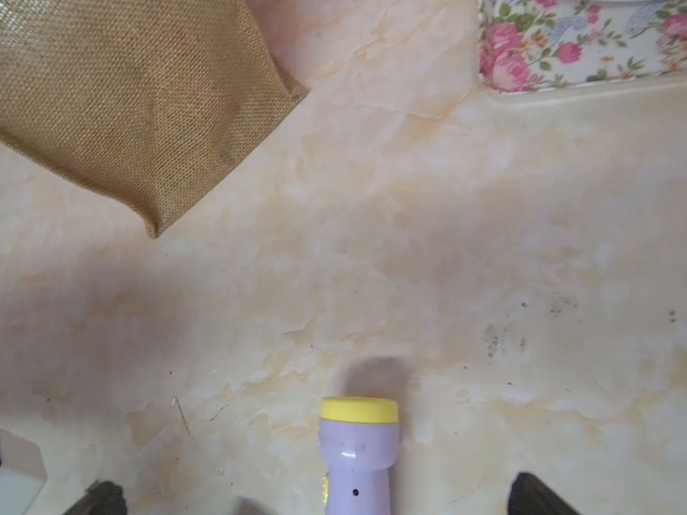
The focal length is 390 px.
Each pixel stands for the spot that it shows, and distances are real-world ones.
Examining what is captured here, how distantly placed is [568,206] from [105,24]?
11.85 inches

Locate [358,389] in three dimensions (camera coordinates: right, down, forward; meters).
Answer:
(0.009, 0.082, 0.259)

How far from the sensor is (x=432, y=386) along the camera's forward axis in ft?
0.807

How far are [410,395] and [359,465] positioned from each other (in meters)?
0.058

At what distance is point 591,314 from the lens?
234 millimetres

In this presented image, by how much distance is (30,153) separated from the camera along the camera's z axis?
0.830 ft

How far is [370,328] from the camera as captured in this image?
0.883ft

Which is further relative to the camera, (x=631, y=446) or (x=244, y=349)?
(x=244, y=349)

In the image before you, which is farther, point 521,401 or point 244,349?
point 244,349

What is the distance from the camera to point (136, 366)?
320mm

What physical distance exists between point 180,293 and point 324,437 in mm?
182

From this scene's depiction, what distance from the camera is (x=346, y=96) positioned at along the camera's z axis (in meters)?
0.340

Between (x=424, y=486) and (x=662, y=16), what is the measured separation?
1.029 feet

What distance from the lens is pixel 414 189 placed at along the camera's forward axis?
29.3 centimetres

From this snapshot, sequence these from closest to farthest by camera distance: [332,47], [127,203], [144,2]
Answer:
1. [144,2]
2. [127,203]
3. [332,47]

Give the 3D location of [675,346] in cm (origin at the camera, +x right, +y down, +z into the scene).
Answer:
(17.3, 4.5, 21.7)

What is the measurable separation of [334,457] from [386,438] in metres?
0.031

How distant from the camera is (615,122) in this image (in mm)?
265

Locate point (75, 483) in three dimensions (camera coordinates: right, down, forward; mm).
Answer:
(-223, 175, 302)

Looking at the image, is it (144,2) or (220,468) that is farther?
(220,468)

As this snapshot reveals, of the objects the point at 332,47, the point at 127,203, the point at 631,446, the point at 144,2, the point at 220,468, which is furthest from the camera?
the point at 332,47

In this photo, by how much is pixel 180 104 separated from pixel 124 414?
0.236 meters

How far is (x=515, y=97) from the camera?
28.2 centimetres
